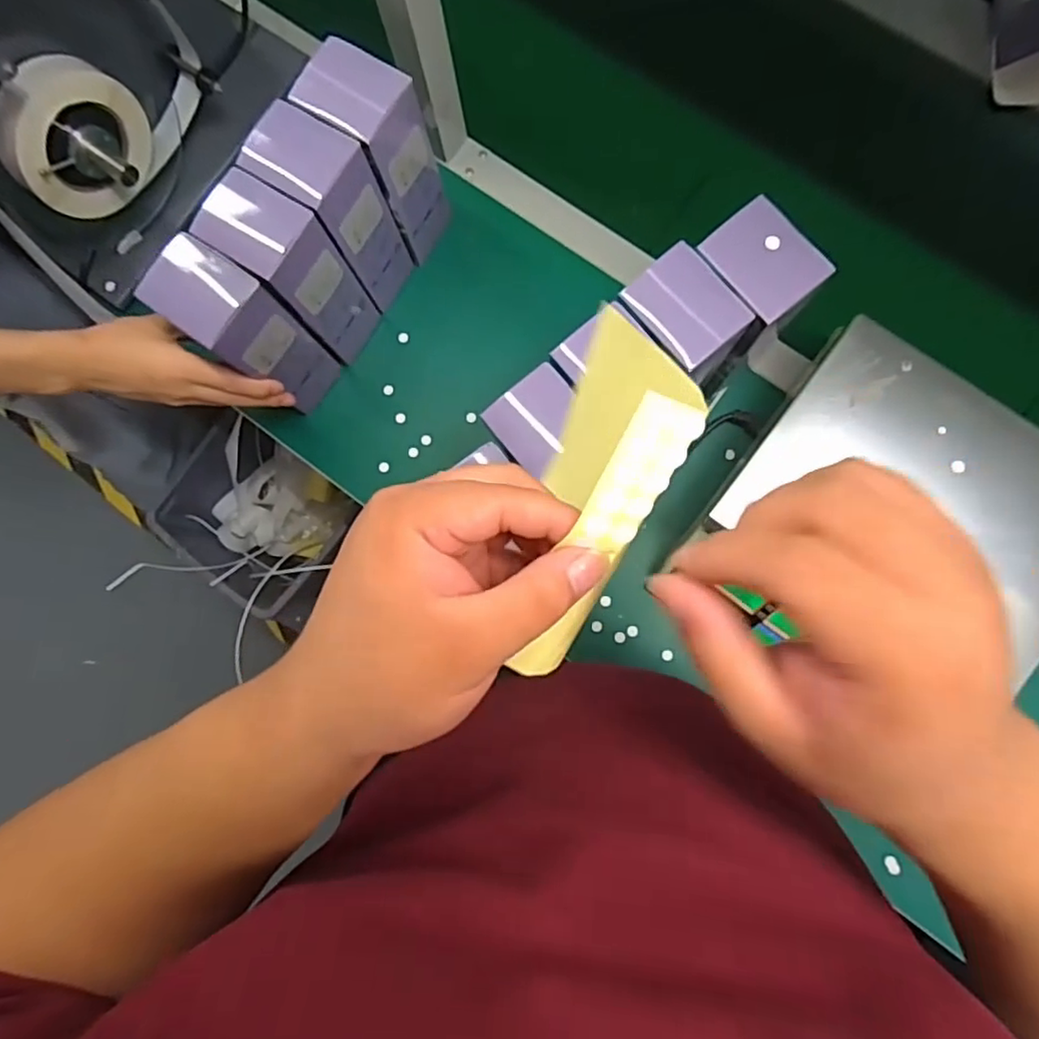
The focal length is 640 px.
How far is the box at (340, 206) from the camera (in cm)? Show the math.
Edge pixels: (259, 119), (411, 272)
True span ≈ 20.4 cm
Apparent span = sqrt((411 - 259)^2 + (272 - 119)^2) = 216 px
Depth = focal length * true span / apparent span = 640 * 20.4 / 216 = 60.4 cm
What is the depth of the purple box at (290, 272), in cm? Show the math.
Edge pixels: (211, 191), (375, 329)
True span ≈ 20.1 cm
Apparent span = sqrt((375 - 211)^2 + (329 - 191)^2) = 214 px
Depth = focal length * true span / apparent span = 640 * 20.1 / 214 = 60.1 cm
